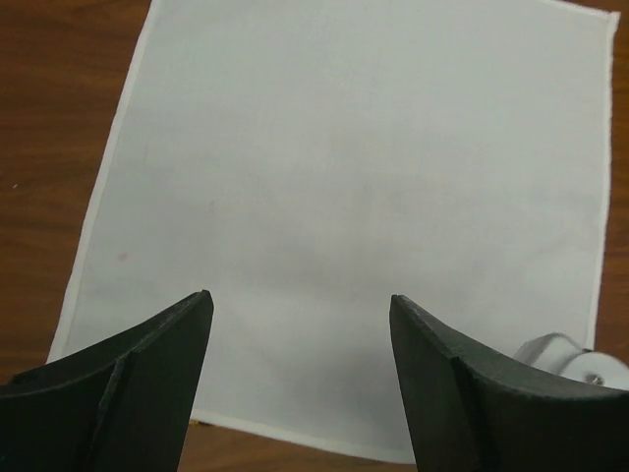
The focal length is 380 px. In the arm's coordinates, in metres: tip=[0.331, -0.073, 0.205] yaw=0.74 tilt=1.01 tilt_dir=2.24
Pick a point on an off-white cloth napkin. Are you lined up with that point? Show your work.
Off-white cloth napkin: pixel (315, 159)
Going straight down, the gripper lands at: (283, 303)
Offset right in the picture ≈ 0.027 m
Offset up in the picture ≈ 0.131 m
Picture right, in the arm's axes = (cos(yaw), sin(yaw)) = (cos(0.74), sin(0.74)) = (0.738, 0.674)
Picture up, in the arm's axes = (-sin(yaw), cos(yaw)) = (-0.674, 0.738)
Move = offset right × picture right + offset up × picture up = 0.027 × (0.738, 0.674) + 0.131 × (-0.674, 0.738) = (-0.068, 0.115) m
Target = tip + move = (0.331, -0.073) + (-0.068, 0.115) = (0.263, 0.042) m
Distance to move = √((-0.068)² + 0.115²) = 0.134 m
Lined up (within 0.02 m)? 0.134 ≥ 0.02, so no
